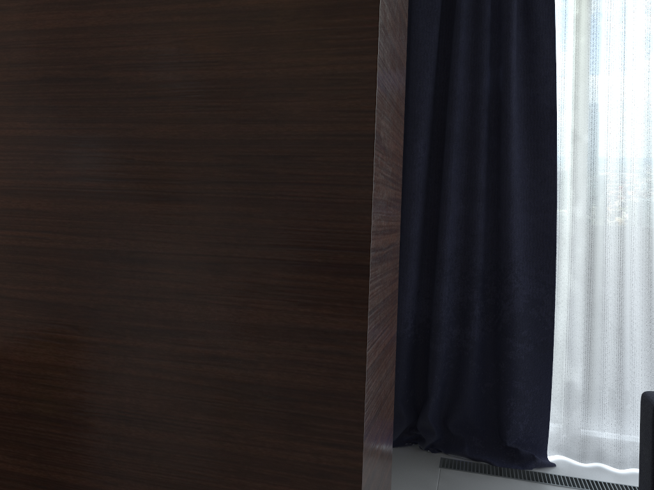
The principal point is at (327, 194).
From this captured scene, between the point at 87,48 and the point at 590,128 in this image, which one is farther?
the point at 590,128

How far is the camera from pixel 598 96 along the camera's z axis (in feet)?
8.62

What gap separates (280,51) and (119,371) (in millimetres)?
835

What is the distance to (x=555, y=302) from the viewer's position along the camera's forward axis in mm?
2667

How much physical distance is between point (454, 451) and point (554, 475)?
437 mm

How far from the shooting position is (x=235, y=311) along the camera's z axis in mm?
1263

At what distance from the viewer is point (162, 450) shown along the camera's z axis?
1.29m

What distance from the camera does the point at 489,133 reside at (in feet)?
9.05

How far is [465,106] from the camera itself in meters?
2.75

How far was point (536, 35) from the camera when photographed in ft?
8.80

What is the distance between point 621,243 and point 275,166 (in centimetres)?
201

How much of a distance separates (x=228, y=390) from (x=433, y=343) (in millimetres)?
1633

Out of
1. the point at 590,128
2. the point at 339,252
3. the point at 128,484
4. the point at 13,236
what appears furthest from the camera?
the point at 590,128

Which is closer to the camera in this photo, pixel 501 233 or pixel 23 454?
pixel 23 454

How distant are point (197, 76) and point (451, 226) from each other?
1718 millimetres

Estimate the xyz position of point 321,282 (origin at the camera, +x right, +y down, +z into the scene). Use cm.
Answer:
(-1, 19, 121)

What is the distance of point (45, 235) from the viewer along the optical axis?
4.60 feet

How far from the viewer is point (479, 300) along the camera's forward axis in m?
2.70

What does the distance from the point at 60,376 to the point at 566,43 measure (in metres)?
2.52

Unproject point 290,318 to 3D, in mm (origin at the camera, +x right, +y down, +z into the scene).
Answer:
(-80, 270, 1229)

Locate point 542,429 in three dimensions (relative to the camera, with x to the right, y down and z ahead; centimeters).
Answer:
(101, 110, 264)

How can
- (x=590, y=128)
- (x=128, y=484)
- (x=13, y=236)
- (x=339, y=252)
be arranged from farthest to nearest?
(x=590, y=128)
(x=13, y=236)
(x=128, y=484)
(x=339, y=252)
